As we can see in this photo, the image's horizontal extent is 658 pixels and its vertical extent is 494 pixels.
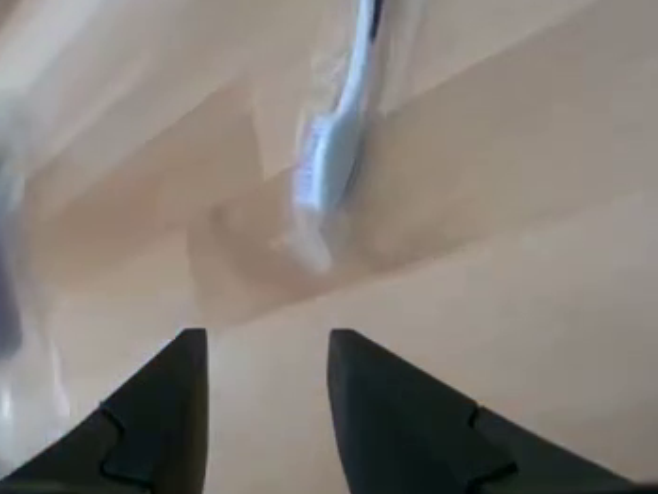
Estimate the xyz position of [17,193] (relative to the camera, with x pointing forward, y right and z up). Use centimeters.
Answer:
(35.7, -19.5, 3.4)

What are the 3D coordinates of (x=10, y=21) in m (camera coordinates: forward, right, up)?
(0.382, -0.214, 0.153)

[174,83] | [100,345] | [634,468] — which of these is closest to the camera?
[634,468]

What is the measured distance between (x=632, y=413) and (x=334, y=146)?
105 mm

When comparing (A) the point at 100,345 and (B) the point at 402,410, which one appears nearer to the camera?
(B) the point at 402,410

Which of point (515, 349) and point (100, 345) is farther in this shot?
point (100, 345)

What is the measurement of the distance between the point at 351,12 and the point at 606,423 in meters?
0.137

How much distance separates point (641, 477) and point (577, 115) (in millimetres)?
81

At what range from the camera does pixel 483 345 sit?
0.166 meters

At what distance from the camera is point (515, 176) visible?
16.4 cm

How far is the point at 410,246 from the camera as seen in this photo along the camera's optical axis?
0.181 m

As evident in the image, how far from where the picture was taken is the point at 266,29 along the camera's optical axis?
0.225 meters

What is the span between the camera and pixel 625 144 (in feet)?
0.491

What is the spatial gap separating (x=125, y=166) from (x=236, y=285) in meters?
0.098

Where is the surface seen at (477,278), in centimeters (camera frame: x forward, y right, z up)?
(16.9, 3.8, -0.8)

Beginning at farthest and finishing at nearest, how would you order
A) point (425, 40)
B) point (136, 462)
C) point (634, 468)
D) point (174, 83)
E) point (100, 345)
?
point (100, 345), point (174, 83), point (425, 40), point (634, 468), point (136, 462)

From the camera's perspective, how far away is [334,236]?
199mm

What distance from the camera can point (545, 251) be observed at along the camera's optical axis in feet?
0.519

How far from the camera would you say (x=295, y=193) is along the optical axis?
0.210 metres

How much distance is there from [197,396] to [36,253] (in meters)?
0.299

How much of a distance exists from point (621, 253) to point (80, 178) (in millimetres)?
255

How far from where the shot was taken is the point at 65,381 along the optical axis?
0.305 meters

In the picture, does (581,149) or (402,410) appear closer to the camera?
(402,410)
